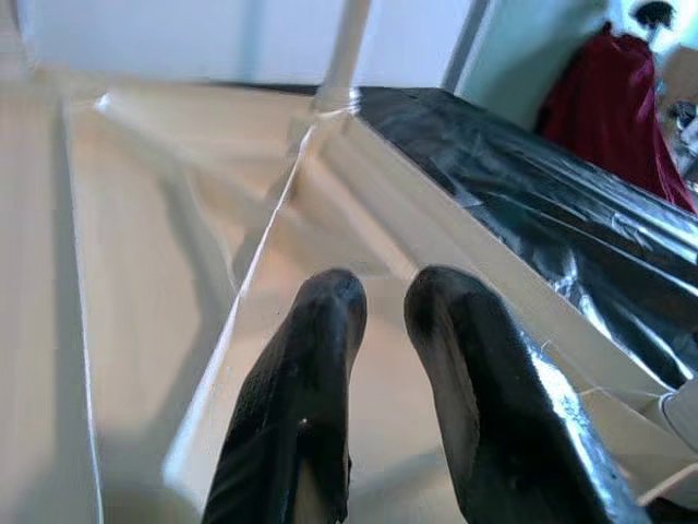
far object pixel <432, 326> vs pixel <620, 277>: pixel <620, 277>
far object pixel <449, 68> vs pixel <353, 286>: pixel <449, 68>
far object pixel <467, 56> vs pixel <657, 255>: pixel <467, 56>
